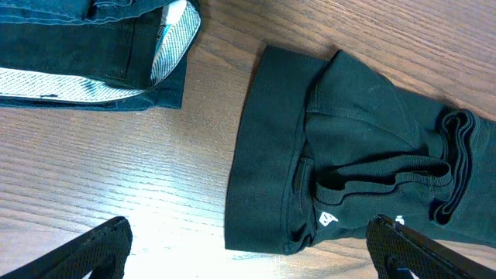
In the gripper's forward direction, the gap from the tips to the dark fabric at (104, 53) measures 10cm.
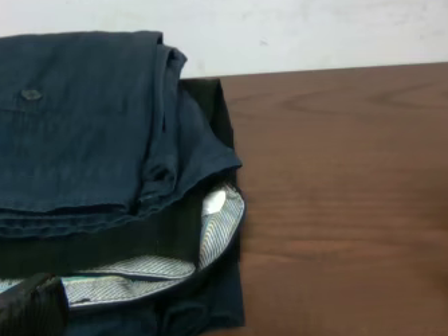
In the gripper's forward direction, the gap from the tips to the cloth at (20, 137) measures 19cm.
